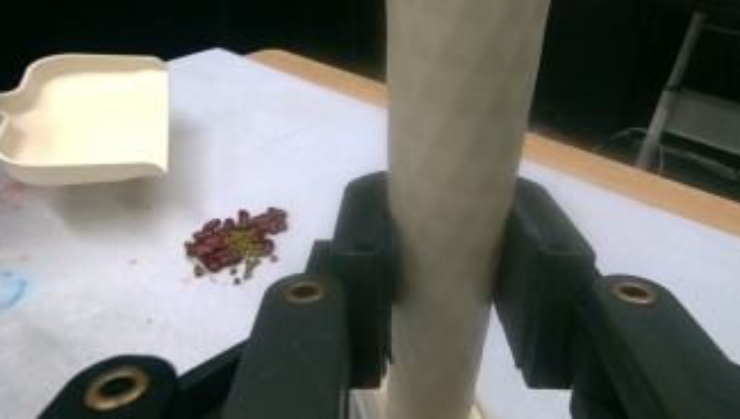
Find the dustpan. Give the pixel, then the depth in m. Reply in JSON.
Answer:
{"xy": [89, 117], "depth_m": 0.412}

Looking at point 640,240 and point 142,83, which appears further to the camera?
point 142,83

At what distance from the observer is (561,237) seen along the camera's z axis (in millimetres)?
77

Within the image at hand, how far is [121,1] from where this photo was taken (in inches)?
47.74

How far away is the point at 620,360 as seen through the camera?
0.195ft

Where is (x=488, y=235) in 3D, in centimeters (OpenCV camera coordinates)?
(2.0, 0.4, 8.4)

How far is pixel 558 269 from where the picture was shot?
74mm

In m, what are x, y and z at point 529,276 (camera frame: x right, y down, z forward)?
(0.025, 0.011, 0.077)

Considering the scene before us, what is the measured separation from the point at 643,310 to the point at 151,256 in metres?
0.339

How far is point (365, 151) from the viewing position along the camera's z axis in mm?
475

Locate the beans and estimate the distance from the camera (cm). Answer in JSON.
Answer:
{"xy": [235, 240], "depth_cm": 36.3}

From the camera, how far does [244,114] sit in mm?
535

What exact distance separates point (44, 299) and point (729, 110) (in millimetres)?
1704

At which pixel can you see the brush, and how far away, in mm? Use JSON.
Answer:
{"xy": [465, 133], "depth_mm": 72}

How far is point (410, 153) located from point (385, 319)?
28mm

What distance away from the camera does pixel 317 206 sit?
0.400 metres

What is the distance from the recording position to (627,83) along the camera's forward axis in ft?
5.248

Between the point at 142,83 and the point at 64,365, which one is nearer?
the point at 64,365

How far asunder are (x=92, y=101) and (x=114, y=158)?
0.101 m

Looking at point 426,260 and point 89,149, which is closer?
point 426,260
